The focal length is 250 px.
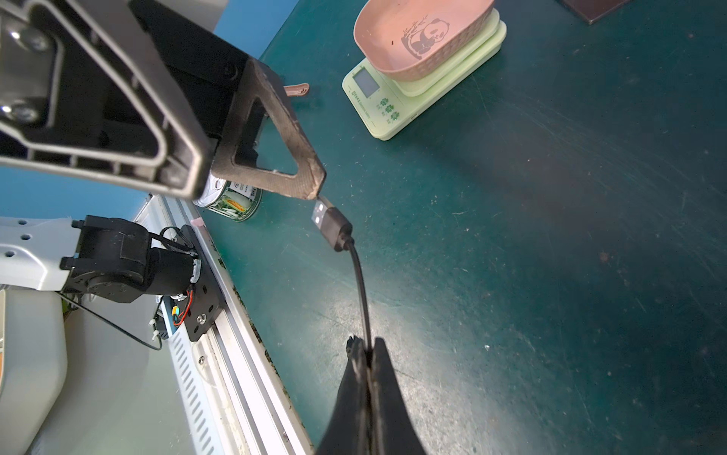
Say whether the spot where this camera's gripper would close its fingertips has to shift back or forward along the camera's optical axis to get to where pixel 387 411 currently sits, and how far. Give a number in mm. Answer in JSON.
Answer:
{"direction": "back", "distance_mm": 31}

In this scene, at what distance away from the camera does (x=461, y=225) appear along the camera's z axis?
253mm

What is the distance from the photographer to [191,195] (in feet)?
0.288

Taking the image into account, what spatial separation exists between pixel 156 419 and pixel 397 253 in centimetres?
41.1

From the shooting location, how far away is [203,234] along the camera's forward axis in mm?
451

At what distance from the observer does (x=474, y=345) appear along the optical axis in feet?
0.711

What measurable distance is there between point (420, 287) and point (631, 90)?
24.7cm

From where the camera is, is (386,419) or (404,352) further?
(404,352)

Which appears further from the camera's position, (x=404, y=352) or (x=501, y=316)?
(x=404, y=352)

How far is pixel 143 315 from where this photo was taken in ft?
1.497

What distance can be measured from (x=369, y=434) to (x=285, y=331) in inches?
10.82

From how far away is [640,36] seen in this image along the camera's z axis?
23.3 centimetres

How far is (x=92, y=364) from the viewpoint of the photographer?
1.578 feet

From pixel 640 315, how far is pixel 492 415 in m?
0.123

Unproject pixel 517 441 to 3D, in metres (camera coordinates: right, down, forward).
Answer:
(0.112, 0.154, 0.186)

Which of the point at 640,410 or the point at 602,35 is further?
the point at 602,35

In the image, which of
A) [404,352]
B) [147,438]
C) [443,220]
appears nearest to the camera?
[404,352]

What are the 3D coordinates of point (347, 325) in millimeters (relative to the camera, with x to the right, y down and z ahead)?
(-17, 111, 275)

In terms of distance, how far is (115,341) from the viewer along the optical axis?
0.472 m

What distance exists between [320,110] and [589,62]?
1.091 feet

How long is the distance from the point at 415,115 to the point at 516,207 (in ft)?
0.502

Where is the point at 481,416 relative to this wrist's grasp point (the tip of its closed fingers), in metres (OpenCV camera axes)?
(0.092, 0.097, 0.105)

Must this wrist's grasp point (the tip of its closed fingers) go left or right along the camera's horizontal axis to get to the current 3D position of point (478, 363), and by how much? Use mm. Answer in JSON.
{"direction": "right", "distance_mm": 95}

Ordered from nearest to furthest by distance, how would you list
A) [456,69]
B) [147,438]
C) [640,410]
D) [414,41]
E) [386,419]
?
[386,419], [640,410], [456,69], [414,41], [147,438]

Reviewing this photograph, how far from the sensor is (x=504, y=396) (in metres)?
0.197

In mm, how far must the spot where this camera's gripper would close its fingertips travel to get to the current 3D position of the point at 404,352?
165

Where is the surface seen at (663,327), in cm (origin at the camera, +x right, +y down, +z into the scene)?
(20.2, 7.1, 17.1)
